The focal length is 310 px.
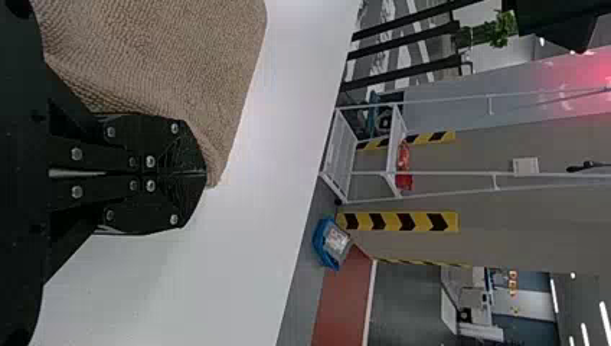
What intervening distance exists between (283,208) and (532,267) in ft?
7.842

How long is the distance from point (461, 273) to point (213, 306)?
21.844 ft

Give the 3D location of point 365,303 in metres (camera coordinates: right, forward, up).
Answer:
(0.468, 2.652, -1.121)

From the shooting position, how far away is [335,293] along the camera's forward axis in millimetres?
2229

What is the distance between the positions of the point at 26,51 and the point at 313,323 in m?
2.113

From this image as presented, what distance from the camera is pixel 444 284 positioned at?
595.3 cm

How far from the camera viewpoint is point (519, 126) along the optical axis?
195.8 centimetres

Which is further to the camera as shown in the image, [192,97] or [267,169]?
[267,169]

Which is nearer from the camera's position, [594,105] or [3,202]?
[3,202]

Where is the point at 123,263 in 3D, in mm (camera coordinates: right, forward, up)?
(-120, 200, -59)

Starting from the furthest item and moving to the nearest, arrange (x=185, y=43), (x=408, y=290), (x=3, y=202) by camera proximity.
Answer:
(x=408, y=290) > (x=185, y=43) > (x=3, y=202)

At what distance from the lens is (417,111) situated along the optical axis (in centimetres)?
236.1

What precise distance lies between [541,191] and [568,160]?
0.230 metres

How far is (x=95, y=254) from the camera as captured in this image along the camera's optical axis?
0.187 meters

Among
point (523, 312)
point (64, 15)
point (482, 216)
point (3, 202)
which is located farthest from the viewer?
point (523, 312)

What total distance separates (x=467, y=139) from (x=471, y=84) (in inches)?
19.66

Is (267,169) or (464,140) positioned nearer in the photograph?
(267,169)

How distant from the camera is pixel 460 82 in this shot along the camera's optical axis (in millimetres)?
2354

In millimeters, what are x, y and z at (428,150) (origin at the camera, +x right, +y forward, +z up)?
(824, 2173, 147)

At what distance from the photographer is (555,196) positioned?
1.646 meters

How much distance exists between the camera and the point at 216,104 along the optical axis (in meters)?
0.264

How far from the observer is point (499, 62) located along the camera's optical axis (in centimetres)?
849.9

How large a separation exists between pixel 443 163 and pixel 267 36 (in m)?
1.958
